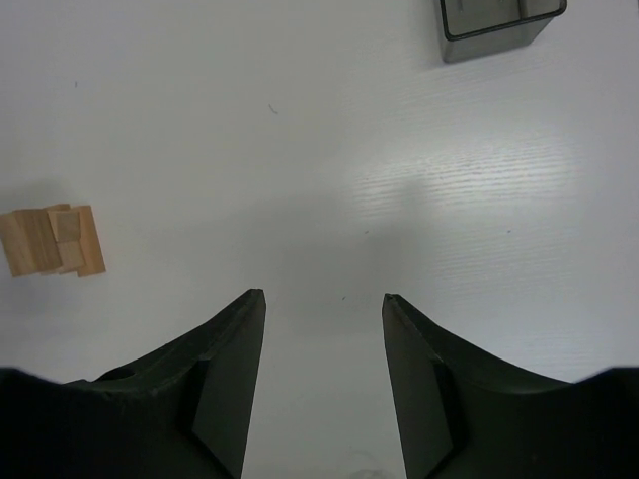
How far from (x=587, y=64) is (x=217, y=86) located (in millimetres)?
327

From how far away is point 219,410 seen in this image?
0.286ft

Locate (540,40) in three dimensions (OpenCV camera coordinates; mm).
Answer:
(184, -166, 325)

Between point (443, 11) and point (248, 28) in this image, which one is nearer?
point (443, 11)

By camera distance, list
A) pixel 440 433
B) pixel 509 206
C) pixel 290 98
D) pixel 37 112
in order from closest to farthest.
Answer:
1. pixel 440 433
2. pixel 509 206
3. pixel 290 98
4. pixel 37 112

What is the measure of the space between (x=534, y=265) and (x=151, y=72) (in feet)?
1.348

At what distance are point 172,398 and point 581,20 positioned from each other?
0.403 metres

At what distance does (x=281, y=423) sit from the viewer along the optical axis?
41.4 cm

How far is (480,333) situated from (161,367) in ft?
1.115

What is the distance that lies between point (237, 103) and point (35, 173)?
0.824ft

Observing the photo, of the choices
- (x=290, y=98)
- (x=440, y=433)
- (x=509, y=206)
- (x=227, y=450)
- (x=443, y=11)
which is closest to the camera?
(x=440, y=433)

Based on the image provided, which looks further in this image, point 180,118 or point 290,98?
point 180,118

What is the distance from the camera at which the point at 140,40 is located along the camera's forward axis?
0.402m

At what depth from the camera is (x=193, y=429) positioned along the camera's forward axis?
2.78 inches

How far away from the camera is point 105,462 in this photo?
49mm

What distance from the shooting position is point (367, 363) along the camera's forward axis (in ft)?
1.269

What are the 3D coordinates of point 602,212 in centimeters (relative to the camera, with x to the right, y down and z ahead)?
(23.9, -2.3, 32.8)

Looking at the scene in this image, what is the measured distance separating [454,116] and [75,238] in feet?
1.302

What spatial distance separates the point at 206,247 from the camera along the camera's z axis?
41.1 centimetres

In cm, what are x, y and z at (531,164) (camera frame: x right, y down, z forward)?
(18.2, -6.4, 33.7)

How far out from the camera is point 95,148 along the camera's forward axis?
42.7 cm

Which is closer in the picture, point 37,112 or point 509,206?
point 509,206

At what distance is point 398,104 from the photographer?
1.166ft
